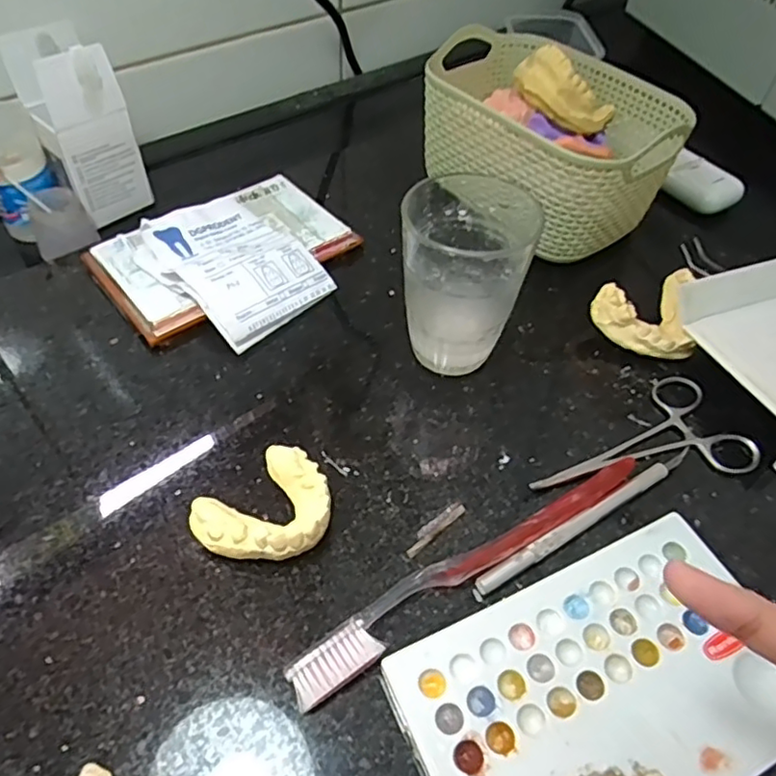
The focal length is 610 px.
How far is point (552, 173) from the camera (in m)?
0.385
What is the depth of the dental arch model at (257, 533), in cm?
28.0
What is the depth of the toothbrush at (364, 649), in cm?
27.3
